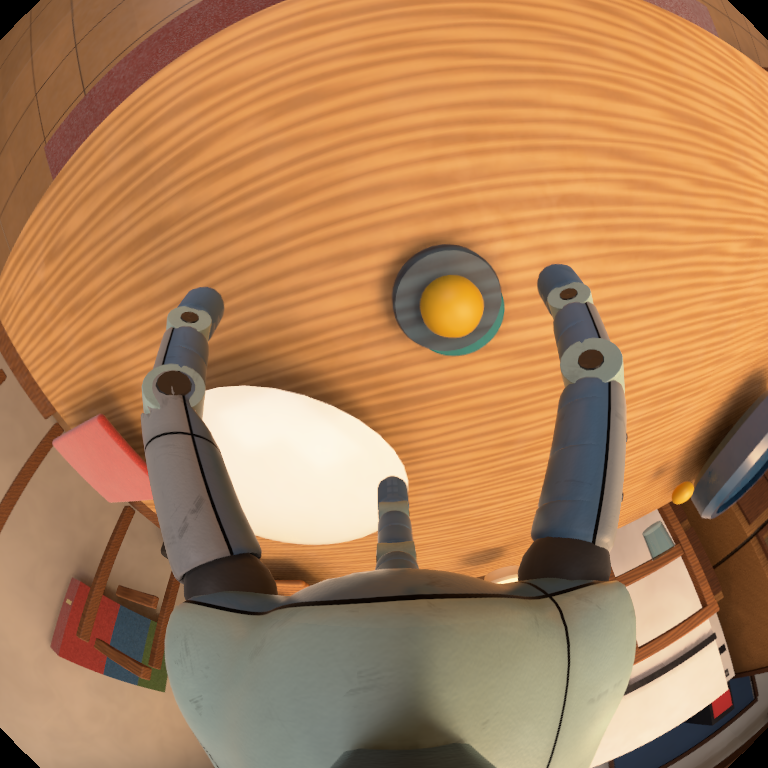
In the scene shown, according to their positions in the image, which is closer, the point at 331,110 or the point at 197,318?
the point at 197,318

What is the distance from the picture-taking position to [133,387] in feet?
1.040

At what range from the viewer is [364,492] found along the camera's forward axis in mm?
331

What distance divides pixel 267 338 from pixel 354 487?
18.1cm

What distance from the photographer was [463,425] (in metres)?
0.366

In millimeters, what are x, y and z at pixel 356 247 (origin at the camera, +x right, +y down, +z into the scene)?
(-23, -114, 242)

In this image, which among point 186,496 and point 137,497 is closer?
point 186,496

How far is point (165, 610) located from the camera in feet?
3.097

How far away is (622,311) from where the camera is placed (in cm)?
27.6

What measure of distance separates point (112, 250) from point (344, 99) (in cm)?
26.9

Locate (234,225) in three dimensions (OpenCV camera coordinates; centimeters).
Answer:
(-12.9, -13.7, 22.2)

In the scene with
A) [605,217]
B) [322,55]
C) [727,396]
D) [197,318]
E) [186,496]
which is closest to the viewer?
[186,496]

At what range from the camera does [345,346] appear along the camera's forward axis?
29.8 centimetres

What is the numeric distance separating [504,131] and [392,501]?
0.287 m

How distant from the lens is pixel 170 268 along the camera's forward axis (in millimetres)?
237

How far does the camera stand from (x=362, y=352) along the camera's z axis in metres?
0.303

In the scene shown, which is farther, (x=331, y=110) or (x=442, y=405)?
(x=442, y=405)

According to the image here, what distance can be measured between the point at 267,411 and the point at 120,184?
0.277 meters

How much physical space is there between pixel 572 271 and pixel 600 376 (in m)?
0.058

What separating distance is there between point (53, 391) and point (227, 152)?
50.0cm

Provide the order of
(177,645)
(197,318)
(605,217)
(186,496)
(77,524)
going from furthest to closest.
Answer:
(77,524)
(605,217)
(197,318)
(186,496)
(177,645)

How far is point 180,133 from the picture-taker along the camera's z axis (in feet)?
0.535

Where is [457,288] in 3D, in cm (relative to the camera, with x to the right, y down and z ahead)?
(5.5, -7.1, 22.0)
